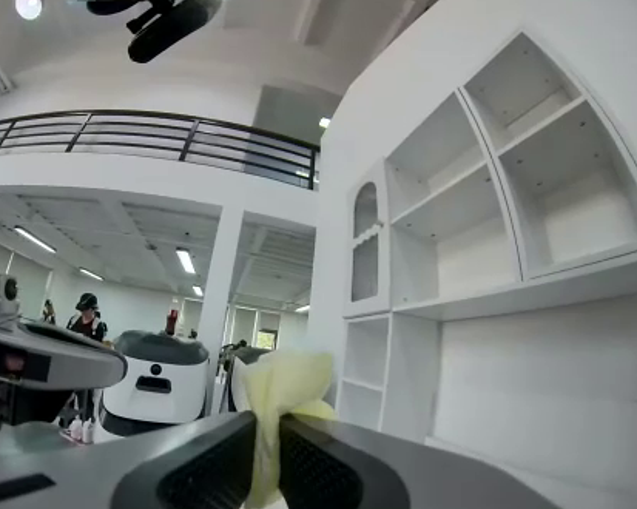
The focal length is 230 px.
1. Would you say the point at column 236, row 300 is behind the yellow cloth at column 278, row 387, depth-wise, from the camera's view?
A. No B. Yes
B. Yes
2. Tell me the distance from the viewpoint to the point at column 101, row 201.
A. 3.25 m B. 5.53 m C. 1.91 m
C. 1.91 m
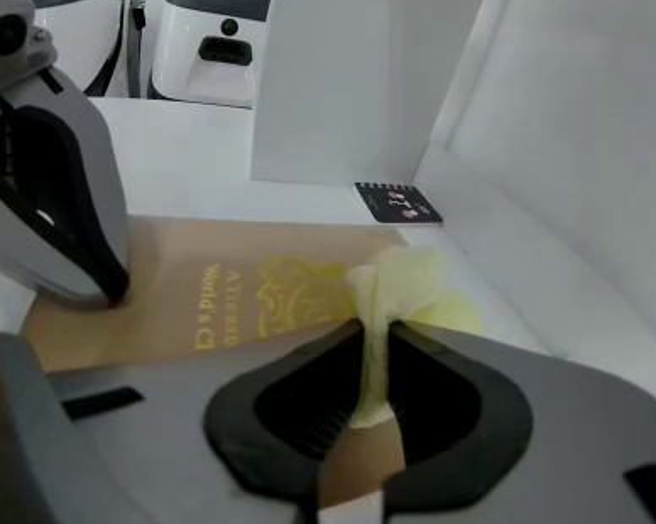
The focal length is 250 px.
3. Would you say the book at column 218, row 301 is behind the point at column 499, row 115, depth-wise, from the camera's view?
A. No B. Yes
A. No
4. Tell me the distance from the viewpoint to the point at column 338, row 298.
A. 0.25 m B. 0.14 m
B. 0.14 m
